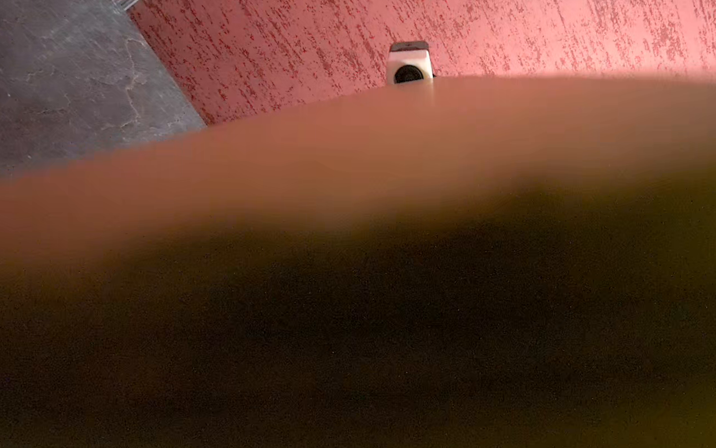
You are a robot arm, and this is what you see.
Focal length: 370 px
What's the camera depth reading for point (517,29)? Use cm. Number only.
Answer:
64.9
Estimate depth: point (502,20). Use cm. Number only.
Answer:
64.7
From this vantage point, how far off is point (691,59)? Use cm. Number only.
Answer:
63.5
So is point (192,41) further from the camera than 54 cm, would you say?
Answer:
Yep.
Quick one: depth of point (70,121)? Use cm. Number only.
Answer:
44.1
How far away does point (223,50) sit from the point where this was shot? Use cm. Number only.
Answer:
70.8
For this image, is point (196,31) less than 170 cm away from the camera?
Answer:
Yep.
